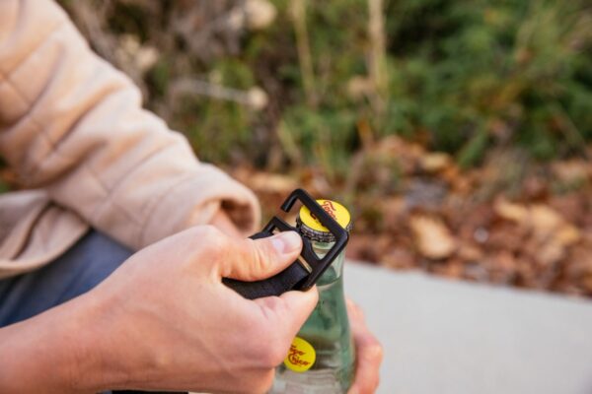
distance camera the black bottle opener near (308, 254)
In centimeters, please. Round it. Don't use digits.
Fifty-one centimetres.
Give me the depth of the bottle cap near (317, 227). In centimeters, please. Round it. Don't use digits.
Fifty-one centimetres.
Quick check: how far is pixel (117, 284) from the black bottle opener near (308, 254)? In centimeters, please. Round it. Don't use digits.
Eleven centimetres.
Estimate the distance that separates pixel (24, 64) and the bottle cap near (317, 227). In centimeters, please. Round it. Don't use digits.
Twenty-nine centimetres.
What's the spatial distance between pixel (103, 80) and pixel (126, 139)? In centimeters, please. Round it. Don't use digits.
Five centimetres.
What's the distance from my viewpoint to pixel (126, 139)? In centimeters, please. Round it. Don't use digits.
Sixty-seven centimetres.
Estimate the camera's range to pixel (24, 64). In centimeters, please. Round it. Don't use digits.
Sixty-six centimetres.
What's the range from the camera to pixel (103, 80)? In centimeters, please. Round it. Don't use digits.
Sixty-nine centimetres.
